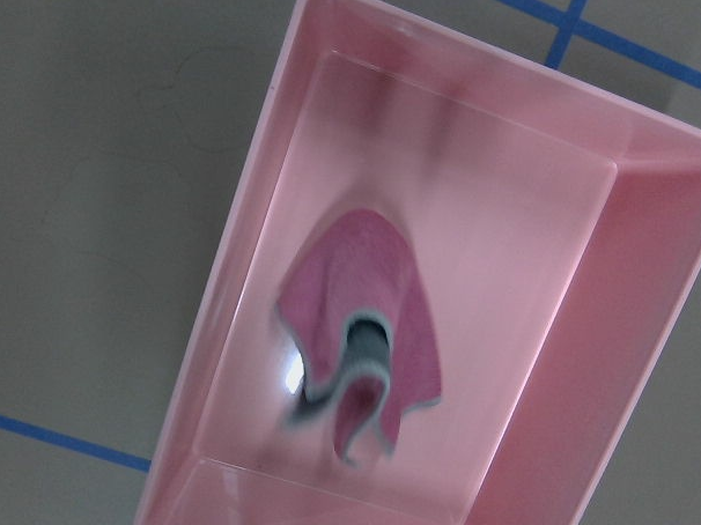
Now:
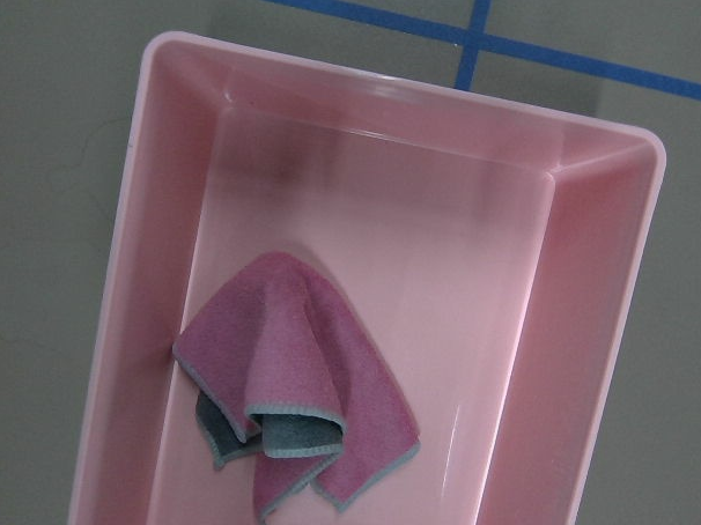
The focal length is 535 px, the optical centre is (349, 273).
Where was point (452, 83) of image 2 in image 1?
[544, 62]
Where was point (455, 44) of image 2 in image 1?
[552, 25]
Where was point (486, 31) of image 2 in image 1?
[582, 17]
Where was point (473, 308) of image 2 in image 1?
[522, 276]
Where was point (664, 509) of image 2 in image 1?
[647, 467]
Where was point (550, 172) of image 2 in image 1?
[614, 161]
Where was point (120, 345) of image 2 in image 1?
[223, 272]
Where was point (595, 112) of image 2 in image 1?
[669, 112]
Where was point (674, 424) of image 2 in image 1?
[671, 398]
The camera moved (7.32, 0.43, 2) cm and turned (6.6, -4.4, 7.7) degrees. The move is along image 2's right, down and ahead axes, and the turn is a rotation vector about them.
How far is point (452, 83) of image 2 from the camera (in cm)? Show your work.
Same point in image 1: (544, 62)
Lens distortion: small
Corrected for the turn = (544, 62) rotated by (-6.6, 4.4, -7.7) degrees = (557, 99)
Parallax in x = 557 − 452 = 105 px
Pixels from centre = 557 − 349 = 208 px
Depth = (focal length × move right − pixels from centre × move ahead) / parallax = (535 × 7.32 − 208 × 2) / 105 = (3916.2 − 416) / 105 = 3500.2 / 105 = 33.3 cm
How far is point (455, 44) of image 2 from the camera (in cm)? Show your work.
Same point in image 1: (552, 25)
Lens distortion: small
Corrected for the turn = (552, 25) rotated by (-6.6, 4.4, -7.7) degrees = (558, 64)
Parallax in x = 558 − 455 = 103 px
Pixels from centre = 558 − 349 = 209 px
Depth = (focal length × move right − pixels from centre × move ahead) / parallax = (535 × 7.32 − 209 × 2) / 103 = (3916.2 − 418) / 103 = 3498.2 / 103 = 34.0 cm
